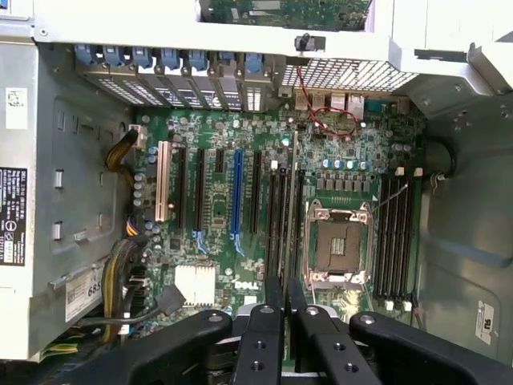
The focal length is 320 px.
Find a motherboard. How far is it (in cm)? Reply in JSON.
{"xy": [246, 198], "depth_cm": 35.0}
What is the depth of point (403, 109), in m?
0.33
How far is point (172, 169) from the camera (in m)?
0.35
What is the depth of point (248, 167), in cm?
34.8
